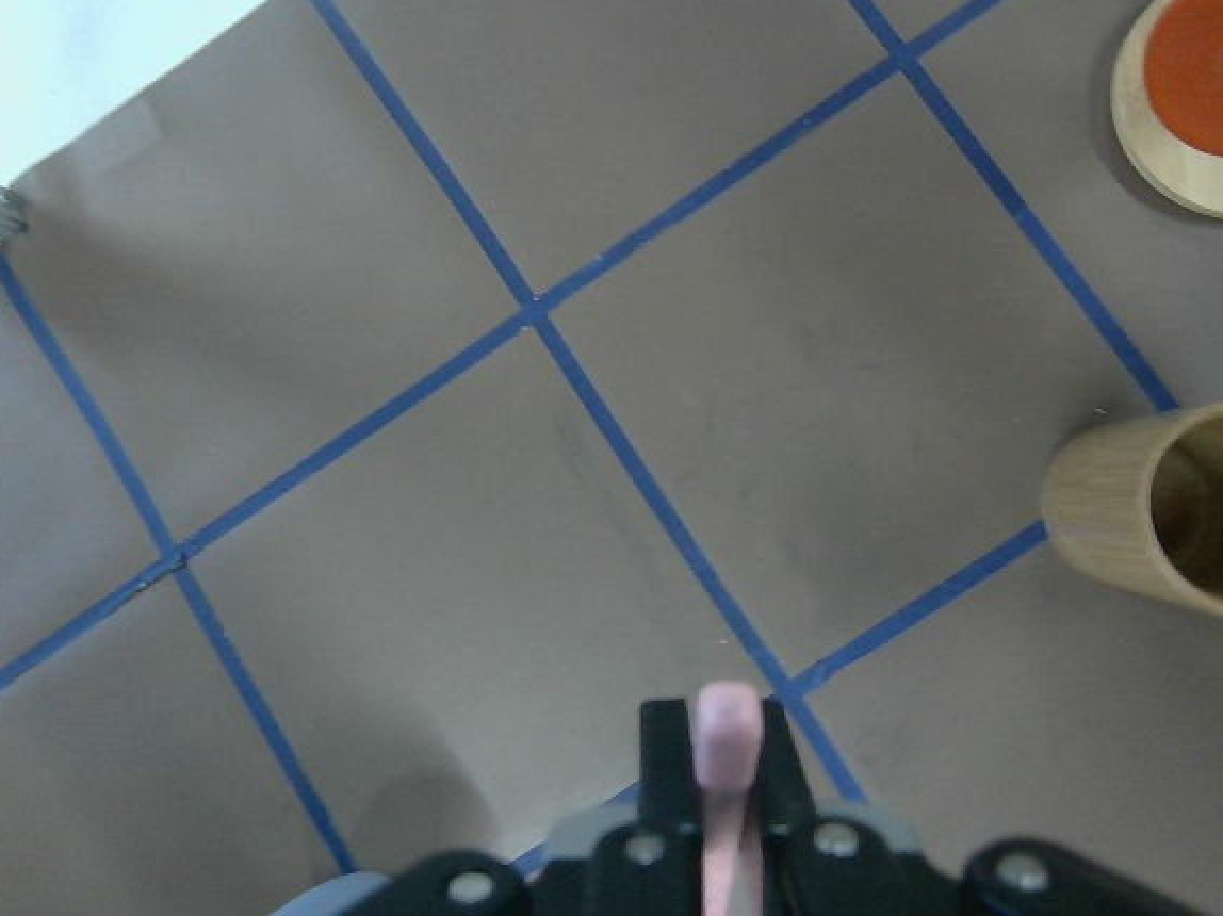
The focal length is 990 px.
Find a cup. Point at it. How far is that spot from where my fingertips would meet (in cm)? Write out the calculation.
Where the fingertips would meet: at (710, 761), depth ≈ 16.0 cm
Cup: at (1183, 510), depth ≈ 47.0 cm
Ahead = object depth − fingertip depth = 47.0 − 16.0 = 31.0 cm
Right of the fingertips ≈ 24.8 cm
Down from the fingertips ≈ -0.8 cm
Straight-line distance = √(ahead² + right² + down²) = √(31.0² + 24.8² + (-0.8)²) = 39.7 cm
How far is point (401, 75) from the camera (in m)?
0.550
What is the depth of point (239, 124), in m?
0.560
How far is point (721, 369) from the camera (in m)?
0.515
